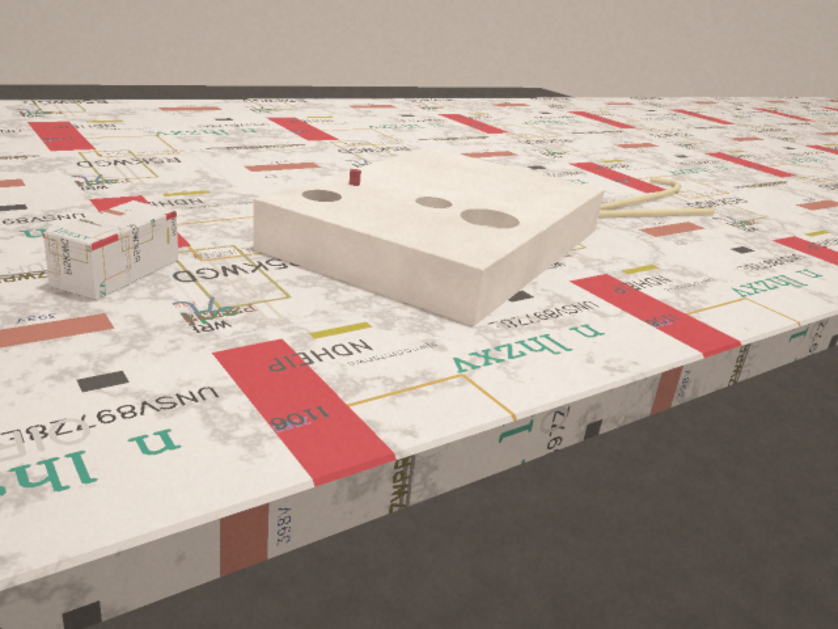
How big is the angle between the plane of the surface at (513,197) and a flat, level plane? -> 0°
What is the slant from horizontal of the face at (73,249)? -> 90°
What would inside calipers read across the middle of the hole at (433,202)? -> 2.4 cm
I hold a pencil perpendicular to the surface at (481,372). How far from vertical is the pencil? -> 0°
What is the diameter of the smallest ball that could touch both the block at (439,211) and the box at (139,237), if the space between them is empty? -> 4.7 cm
